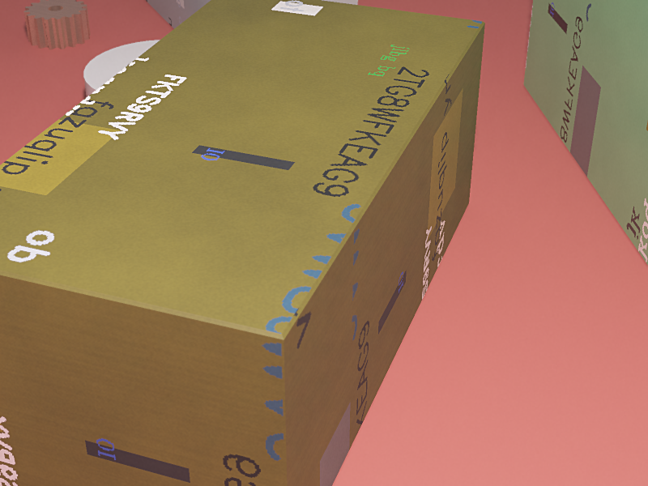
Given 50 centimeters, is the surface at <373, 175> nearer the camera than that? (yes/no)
yes
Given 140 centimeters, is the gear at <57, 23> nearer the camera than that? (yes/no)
yes
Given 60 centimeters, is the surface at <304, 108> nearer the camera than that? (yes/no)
yes
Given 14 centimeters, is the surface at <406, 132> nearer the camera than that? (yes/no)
no
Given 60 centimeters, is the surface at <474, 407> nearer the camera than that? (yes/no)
yes
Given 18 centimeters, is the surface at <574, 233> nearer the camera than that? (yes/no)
no
